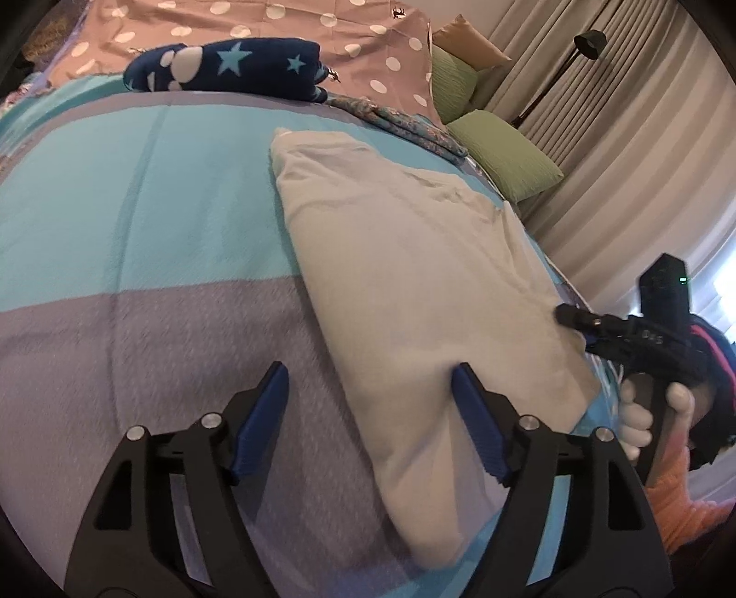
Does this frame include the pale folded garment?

Yes.

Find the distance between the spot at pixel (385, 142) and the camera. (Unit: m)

Around 0.33 m.

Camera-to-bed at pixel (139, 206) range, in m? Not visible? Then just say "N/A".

That's 0.12 m.

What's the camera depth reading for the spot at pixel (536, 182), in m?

Close to 0.89 m.

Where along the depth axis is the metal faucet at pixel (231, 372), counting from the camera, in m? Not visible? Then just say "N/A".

N/A

